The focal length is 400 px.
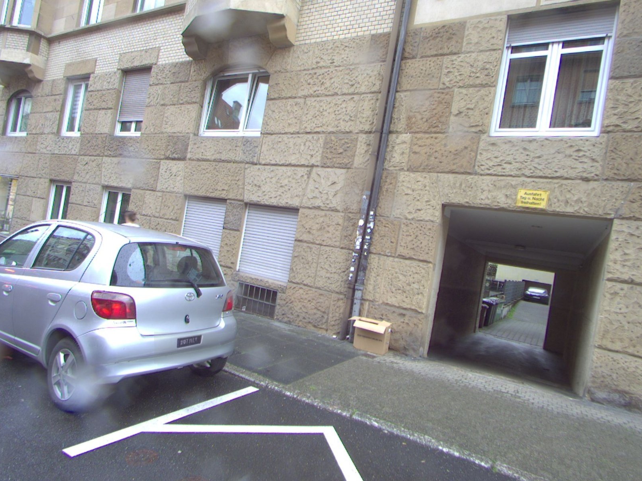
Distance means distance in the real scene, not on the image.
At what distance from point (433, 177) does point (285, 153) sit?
3.02 meters

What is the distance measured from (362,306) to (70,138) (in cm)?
1068

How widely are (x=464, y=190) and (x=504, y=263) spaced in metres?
9.31

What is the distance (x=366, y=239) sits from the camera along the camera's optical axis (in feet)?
22.2

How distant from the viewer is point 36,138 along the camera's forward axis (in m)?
13.2

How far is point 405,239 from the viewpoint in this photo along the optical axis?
641cm

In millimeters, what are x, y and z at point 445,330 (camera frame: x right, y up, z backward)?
(3259, -2263, -10262)

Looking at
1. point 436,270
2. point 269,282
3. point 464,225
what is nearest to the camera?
point 436,270

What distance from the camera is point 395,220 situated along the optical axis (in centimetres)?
660

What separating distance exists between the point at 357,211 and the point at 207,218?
149 inches

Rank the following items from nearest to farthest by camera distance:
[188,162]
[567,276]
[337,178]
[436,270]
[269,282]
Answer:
[436,270] → [337,178] → [269,282] → [188,162] → [567,276]

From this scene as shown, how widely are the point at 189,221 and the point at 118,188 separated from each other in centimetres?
305

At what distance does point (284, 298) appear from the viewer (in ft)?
24.6

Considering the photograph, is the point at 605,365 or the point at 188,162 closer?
the point at 605,365

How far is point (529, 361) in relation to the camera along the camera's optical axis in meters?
9.97

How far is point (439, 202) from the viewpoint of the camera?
622 centimetres

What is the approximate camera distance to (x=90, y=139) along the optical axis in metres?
11.5

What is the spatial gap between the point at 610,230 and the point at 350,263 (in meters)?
3.83

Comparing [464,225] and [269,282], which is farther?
[464,225]

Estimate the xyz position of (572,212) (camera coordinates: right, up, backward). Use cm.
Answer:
(338, 36, -532)

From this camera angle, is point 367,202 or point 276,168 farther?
point 276,168

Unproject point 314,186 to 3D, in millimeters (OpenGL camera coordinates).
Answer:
(-114, 962, -7423)

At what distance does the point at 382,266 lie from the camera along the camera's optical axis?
21.6ft
